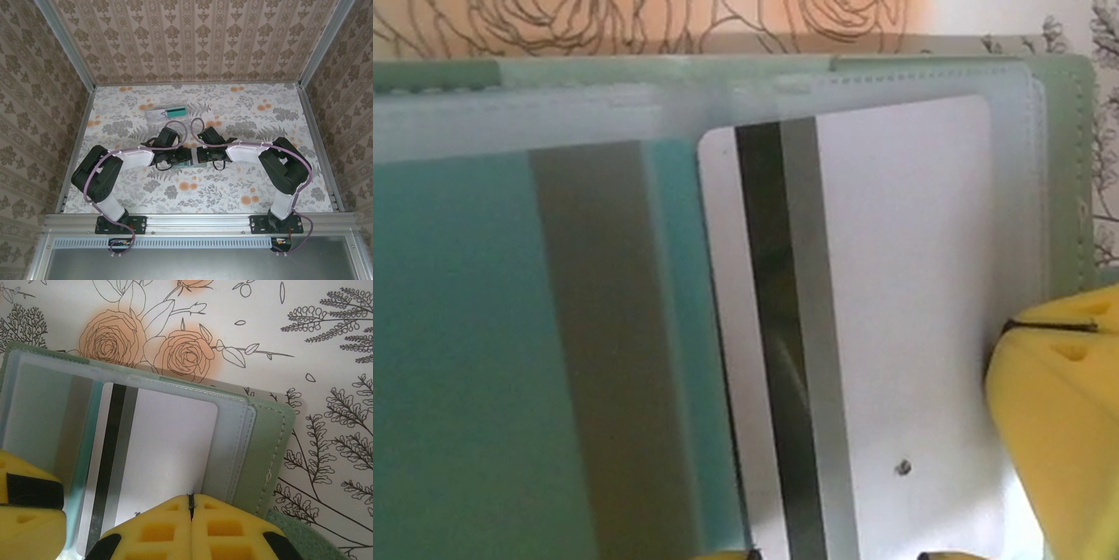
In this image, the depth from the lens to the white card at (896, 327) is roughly 114 mm.
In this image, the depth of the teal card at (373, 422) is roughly 76 mm.
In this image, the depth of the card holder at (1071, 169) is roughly 138 mm.
